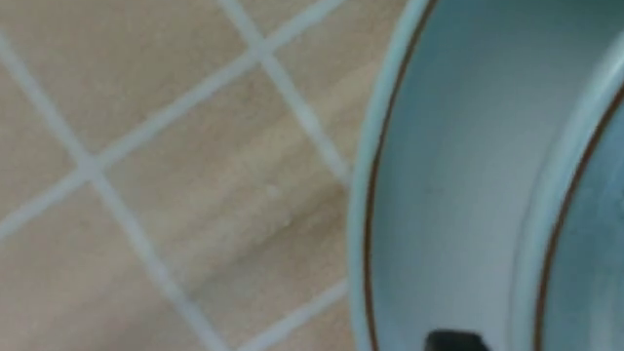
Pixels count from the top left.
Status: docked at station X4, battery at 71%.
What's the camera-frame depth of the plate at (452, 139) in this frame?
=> Approximately 156mm
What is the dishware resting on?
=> The dishware is on a beige surface with a pattern of pale grid lines.
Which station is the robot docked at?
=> The robot is docked at station X4.
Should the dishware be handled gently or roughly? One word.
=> Gently
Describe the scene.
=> Pale blue dishware with brown lines along its rims fills the right side of the view. It is on a beige surface crossed by pale lines, and a small dark shape shows at the bottom edge. The picture is blurry.
